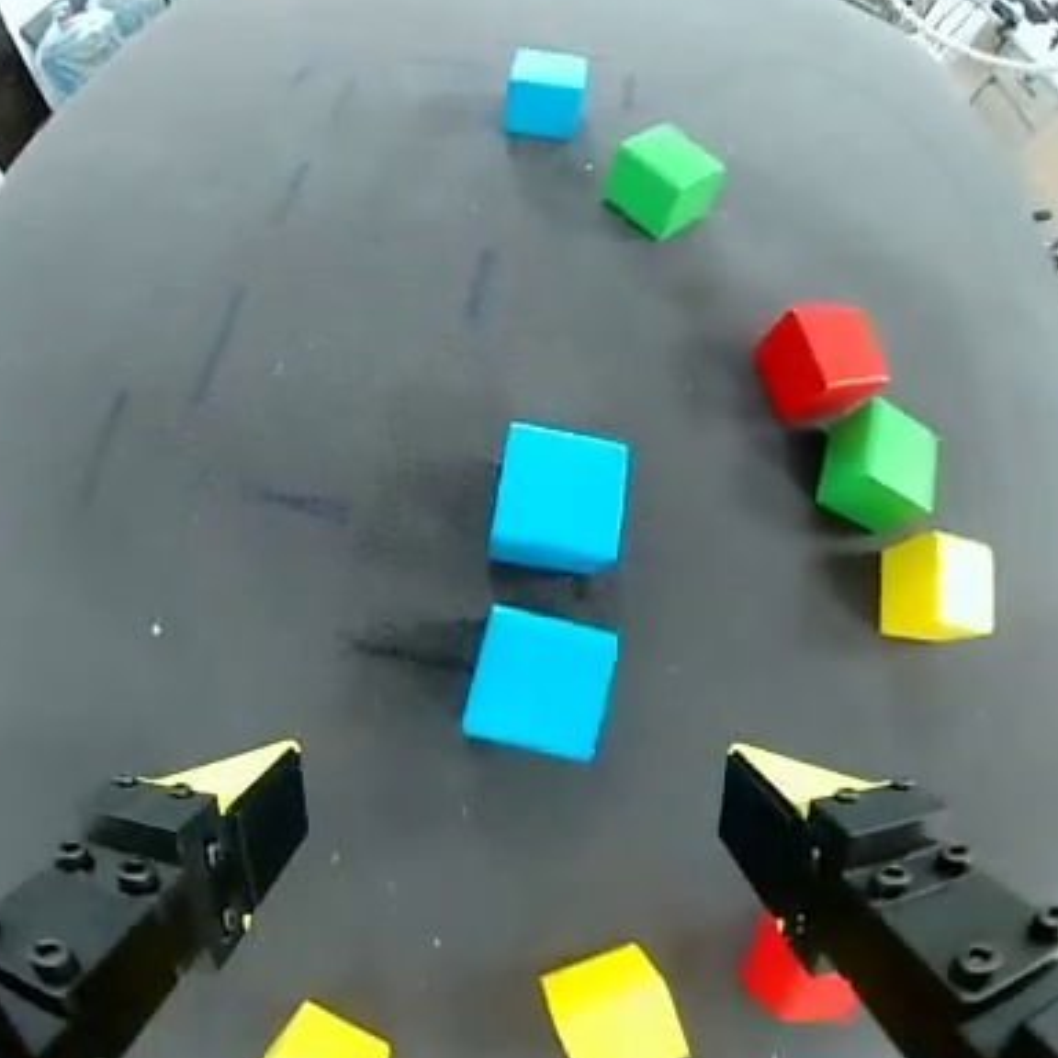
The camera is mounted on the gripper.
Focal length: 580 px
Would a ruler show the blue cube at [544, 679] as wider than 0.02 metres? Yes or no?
Yes
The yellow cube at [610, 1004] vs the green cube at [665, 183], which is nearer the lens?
That would be the yellow cube.
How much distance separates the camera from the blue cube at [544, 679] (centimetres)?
It's 12.9 centimetres away.
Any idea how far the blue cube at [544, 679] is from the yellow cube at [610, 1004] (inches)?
Roughly 3.6 inches in a straight line.
